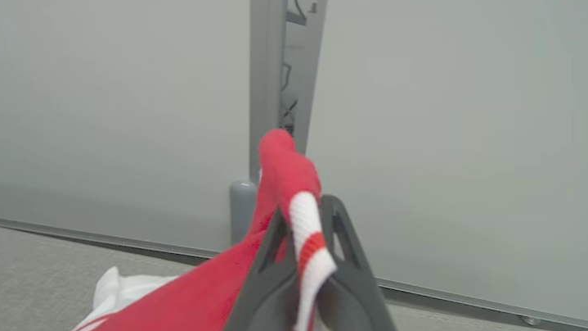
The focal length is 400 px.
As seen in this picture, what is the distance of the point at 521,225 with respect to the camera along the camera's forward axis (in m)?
0.53

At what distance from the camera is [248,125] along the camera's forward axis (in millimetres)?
493

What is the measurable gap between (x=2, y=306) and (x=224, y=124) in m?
0.29

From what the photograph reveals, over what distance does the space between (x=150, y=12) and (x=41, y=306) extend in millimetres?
287

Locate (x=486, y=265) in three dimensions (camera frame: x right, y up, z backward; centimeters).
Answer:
(27.4, -14.3, -58.1)

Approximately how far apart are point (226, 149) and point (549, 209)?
412 millimetres

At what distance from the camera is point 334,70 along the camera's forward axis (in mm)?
432

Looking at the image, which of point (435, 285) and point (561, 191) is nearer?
point (561, 191)

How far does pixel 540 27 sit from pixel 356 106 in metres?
0.20

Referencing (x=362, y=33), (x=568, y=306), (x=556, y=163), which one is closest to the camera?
(x=362, y=33)

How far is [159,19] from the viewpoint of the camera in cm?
41.5

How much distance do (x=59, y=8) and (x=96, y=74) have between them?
79mm

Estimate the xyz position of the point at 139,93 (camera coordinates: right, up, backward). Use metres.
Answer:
(-0.182, 0.084, -0.476)

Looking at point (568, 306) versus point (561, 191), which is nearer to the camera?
point (561, 191)

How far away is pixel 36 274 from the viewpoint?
290 mm

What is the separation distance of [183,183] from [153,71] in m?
0.17

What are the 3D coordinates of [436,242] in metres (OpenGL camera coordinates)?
(0.198, -0.108, -0.569)

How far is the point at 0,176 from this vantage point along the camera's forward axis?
23.42 inches

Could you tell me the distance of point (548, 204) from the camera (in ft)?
1.62

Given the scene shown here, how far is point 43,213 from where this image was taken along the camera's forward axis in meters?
0.63

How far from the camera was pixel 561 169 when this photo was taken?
0.46 m

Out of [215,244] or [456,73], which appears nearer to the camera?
[456,73]

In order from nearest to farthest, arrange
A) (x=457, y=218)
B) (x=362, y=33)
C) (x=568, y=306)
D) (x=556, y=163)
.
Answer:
(x=362, y=33) < (x=556, y=163) < (x=457, y=218) < (x=568, y=306)
